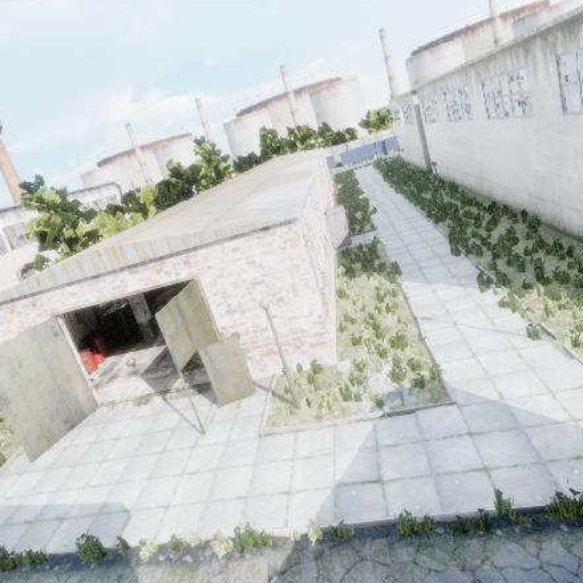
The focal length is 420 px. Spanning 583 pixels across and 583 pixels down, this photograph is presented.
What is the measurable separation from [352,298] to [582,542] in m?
11.5

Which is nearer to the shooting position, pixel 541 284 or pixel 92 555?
pixel 92 555

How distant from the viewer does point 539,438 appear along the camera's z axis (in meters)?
9.26

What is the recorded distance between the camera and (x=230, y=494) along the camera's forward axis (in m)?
9.98

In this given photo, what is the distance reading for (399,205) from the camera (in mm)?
33530

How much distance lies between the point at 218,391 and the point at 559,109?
52.0ft

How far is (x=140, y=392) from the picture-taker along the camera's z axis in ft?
51.8

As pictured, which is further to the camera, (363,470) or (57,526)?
(57,526)

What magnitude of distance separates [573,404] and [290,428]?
6.39 m

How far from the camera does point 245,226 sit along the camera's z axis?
12398 mm

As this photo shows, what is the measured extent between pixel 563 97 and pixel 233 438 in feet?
53.6

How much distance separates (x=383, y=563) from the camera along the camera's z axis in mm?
7636

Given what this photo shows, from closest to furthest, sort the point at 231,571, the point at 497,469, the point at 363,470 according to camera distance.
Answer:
the point at 231,571 → the point at 497,469 → the point at 363,470

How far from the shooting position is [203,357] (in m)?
12.8

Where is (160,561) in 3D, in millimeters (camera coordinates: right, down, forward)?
(-2727, 5487, 8769)

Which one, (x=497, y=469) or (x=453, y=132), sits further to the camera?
(x=453, y=132)

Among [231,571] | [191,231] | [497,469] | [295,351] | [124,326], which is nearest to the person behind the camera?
[231,571]

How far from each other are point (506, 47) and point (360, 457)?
735 inches

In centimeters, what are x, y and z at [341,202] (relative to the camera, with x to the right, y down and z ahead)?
(450, -833, 3958)

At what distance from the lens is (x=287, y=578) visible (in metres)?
7.79

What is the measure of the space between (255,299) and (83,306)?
6.08 m

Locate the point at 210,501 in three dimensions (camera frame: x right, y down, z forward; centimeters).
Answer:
(-192, 482, 994)

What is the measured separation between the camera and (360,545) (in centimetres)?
805
